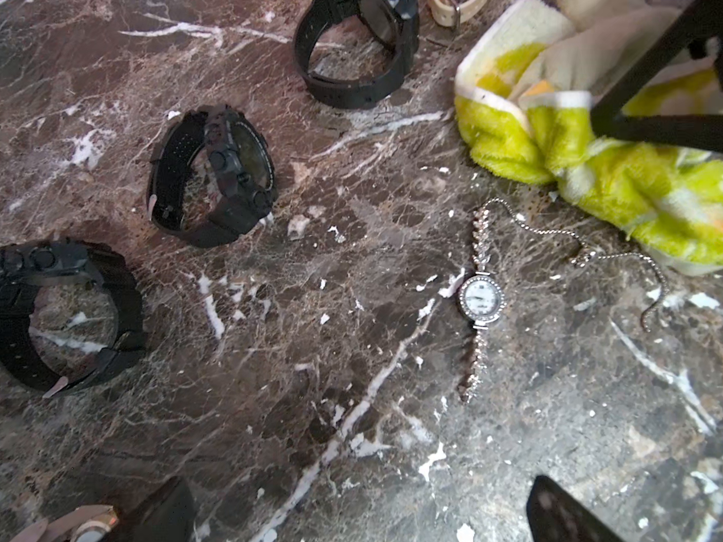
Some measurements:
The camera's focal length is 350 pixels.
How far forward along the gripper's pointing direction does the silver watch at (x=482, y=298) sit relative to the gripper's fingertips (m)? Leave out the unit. 0.116
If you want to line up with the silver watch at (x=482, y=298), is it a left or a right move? right
